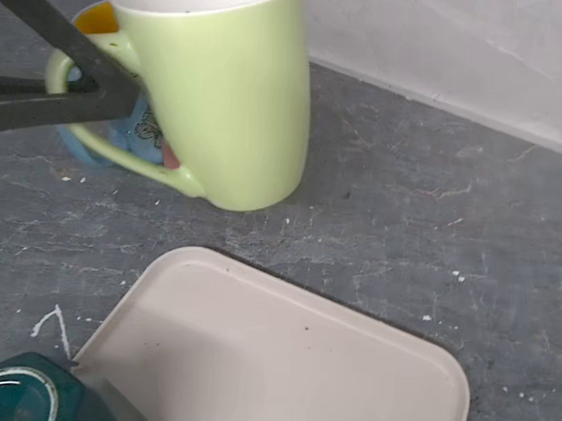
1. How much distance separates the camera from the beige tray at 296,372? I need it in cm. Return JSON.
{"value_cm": 35.2}
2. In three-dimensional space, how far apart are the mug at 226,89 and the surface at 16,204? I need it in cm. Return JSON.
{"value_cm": 32.4}
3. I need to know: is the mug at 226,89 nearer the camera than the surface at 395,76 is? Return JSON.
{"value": true}
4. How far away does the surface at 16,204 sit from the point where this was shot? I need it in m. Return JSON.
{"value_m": 0.467}
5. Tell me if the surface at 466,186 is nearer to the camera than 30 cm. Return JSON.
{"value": false}
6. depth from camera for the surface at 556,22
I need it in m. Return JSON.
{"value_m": 0.433}
